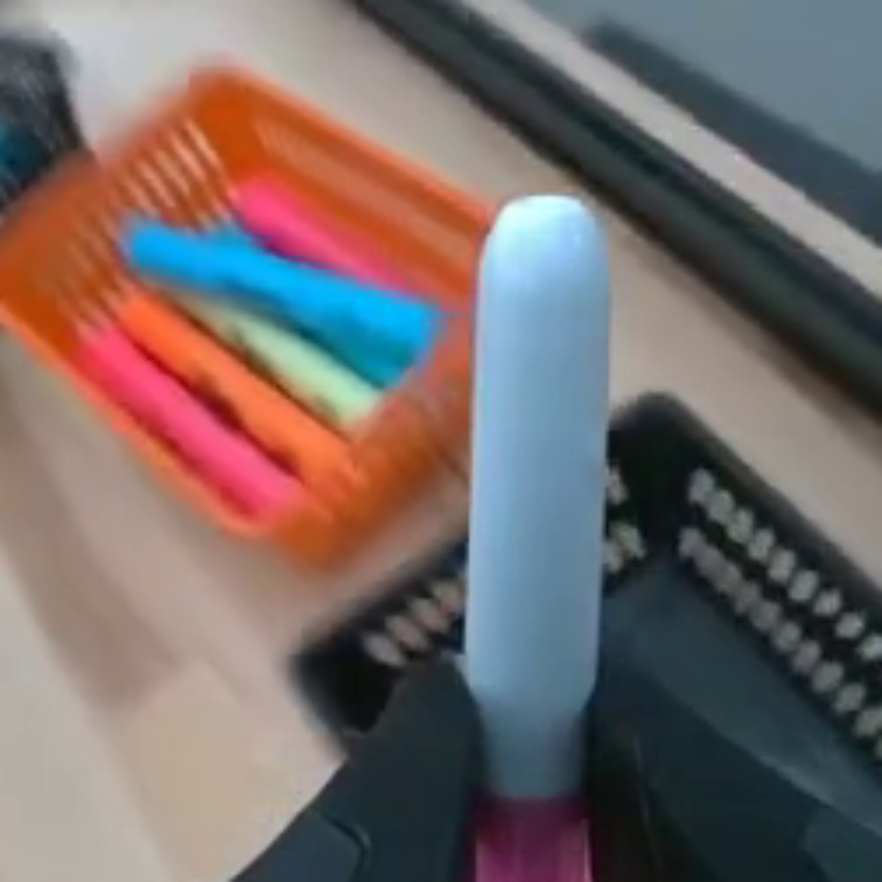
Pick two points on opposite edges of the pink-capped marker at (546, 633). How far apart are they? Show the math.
Real size ≈ 1.1 cm
Endpoints: (467, 633), (596, 633)
Size in the image = 596 − 467 = 129 px
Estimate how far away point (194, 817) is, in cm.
30.5
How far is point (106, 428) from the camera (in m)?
0.38
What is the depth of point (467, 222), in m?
0.32
